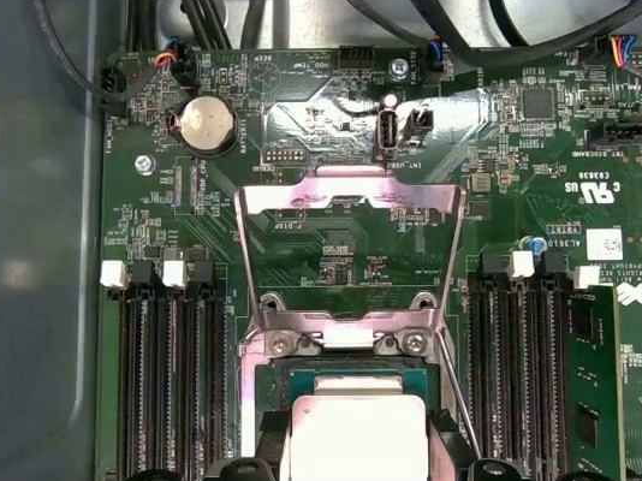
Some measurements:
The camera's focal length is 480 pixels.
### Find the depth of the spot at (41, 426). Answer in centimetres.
about 14.6 centimetres

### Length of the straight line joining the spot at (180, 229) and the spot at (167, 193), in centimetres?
about 1.4 centimetres

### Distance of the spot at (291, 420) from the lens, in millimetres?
about 148 millimetres

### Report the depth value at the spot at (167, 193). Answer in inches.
about 7.0 inches

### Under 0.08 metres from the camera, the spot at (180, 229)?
no

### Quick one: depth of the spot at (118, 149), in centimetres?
about 17.8 centimetres

